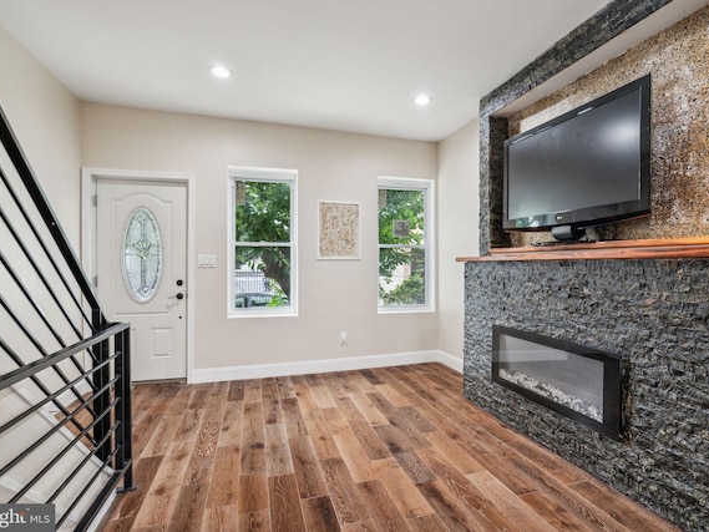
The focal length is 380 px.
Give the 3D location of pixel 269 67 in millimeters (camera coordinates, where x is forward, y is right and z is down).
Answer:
(2831, -623, -1470)

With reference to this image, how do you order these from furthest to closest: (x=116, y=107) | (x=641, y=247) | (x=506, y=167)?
(x=116, y=107) > (x=506, y=167) > (x=641, y=247)

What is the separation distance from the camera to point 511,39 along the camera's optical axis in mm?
2446

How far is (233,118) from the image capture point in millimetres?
3835

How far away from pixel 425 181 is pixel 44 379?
157 inches

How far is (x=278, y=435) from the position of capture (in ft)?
8.55

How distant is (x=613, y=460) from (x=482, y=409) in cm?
113

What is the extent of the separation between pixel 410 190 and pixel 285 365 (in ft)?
8.08

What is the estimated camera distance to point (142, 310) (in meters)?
3.70

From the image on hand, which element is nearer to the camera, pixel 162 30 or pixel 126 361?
pixel 126 361

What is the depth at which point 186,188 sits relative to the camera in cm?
378

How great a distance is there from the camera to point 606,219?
210 centimetres

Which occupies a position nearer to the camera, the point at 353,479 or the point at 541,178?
the point at 353,479

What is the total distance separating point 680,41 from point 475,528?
8.61 ft

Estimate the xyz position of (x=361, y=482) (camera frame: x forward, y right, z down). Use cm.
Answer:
(203, 4, 116)

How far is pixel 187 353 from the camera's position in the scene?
376cm

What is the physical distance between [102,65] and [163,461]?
280 centimetres

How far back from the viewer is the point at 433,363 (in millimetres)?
4380

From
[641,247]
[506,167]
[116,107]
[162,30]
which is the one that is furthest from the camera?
[116,107]

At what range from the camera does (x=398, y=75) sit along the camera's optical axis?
293 cm

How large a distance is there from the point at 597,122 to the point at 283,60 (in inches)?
82.7

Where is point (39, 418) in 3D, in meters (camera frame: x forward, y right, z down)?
(1.50, -1.21, 0.58)

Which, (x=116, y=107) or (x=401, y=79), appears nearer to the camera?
(x=401, y=79)
